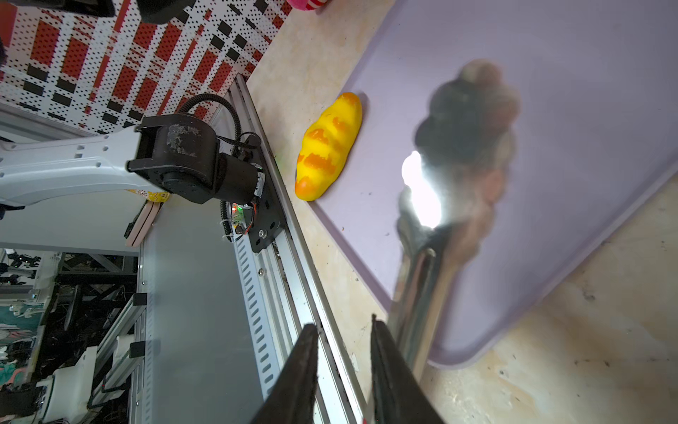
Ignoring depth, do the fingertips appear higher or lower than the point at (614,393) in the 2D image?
In the 2D image, the fingertips appear higher than the point at (614,393).
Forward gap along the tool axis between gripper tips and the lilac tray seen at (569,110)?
Roughly 10.9 centimeters.
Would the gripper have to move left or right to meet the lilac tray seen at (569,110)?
Right for the lilac tray seen at (569,110).
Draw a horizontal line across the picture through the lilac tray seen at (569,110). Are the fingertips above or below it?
The fingertips appear below the lilac tray seen at (569,110) in the picture.
